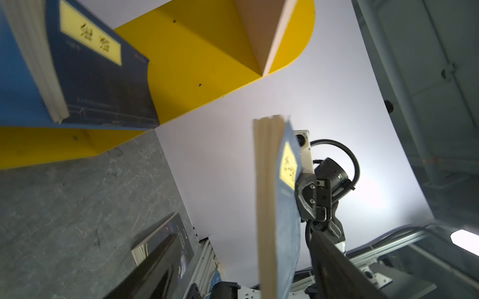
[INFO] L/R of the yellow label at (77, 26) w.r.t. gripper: left
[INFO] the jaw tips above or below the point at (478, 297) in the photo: above
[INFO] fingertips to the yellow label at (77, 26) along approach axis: 172 mm
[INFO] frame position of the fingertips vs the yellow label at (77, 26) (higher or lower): lower
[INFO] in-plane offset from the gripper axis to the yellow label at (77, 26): left 187 mm, up 117 mm
